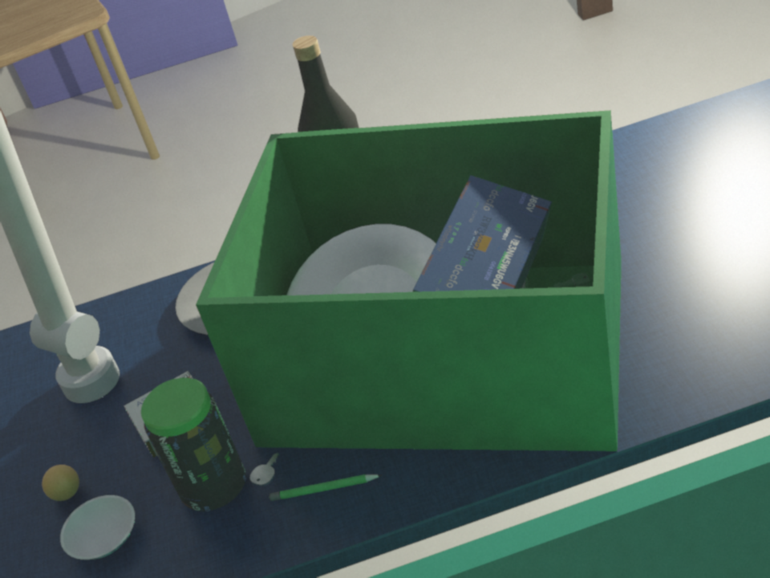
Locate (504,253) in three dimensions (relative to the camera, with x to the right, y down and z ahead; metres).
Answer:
(0.126, -0.037, 1.122)

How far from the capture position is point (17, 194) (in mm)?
1157

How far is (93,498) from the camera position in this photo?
1.169 m

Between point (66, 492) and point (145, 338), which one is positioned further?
point (145, 338)

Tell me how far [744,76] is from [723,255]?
5.651 ft

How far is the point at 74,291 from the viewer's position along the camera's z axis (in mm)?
2708

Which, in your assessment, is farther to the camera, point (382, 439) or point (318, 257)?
point (318, 257)

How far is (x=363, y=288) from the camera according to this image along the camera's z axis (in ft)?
4.050

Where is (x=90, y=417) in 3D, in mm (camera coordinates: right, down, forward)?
(-358, 155, 1298)

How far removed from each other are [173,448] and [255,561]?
0.469 ft

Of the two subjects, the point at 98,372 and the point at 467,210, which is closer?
the point at 467,210

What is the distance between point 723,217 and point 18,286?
6.510 feet

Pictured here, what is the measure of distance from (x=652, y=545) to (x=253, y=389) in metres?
0.533

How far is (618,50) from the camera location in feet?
10.052

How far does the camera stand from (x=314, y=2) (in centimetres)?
369.2

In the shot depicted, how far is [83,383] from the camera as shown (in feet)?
4.249

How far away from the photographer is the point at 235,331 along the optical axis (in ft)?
3.547
